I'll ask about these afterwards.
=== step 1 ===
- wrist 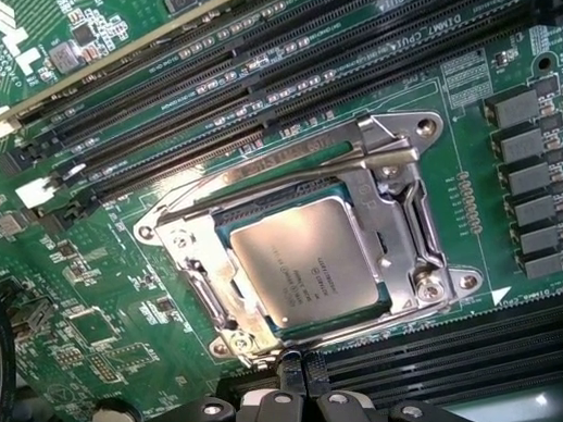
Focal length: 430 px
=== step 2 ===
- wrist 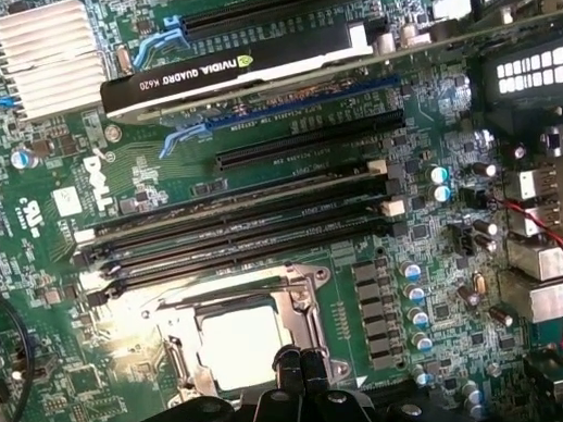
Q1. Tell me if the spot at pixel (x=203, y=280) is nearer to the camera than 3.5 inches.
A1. no

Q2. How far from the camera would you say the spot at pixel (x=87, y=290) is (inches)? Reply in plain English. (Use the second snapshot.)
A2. I'd say 8.5 inches.

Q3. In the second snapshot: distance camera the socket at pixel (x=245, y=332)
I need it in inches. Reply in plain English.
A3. Around 8.5 inches.

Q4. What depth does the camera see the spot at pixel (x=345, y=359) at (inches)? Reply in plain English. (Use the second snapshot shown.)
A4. Roughly 9.0 inches.

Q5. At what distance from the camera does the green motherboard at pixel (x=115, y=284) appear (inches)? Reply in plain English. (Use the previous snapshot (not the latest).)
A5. Somewhere near 6.1 inches.

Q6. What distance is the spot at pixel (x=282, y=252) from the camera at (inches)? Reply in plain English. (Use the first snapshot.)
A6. 5.3 inches.

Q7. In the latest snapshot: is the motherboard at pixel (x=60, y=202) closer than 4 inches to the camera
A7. no

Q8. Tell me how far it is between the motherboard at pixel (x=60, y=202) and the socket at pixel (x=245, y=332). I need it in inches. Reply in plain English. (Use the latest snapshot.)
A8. Straight line: 4.4 inches.

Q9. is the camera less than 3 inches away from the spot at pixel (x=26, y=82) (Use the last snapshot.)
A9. no

